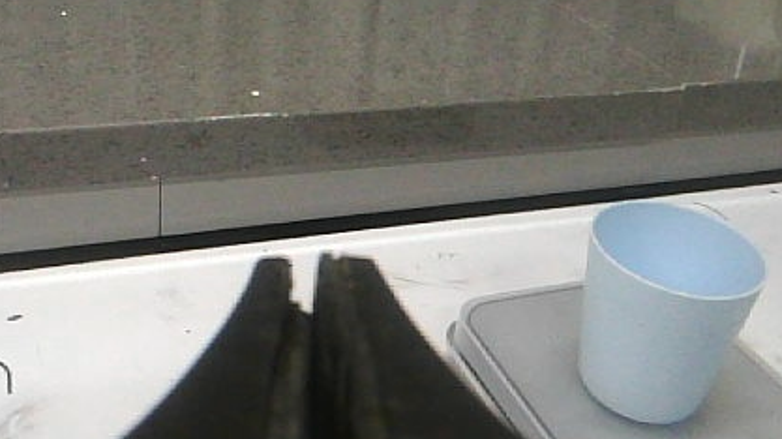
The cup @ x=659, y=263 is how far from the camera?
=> 44.0 cm
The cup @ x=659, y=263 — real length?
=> 10.2 cm
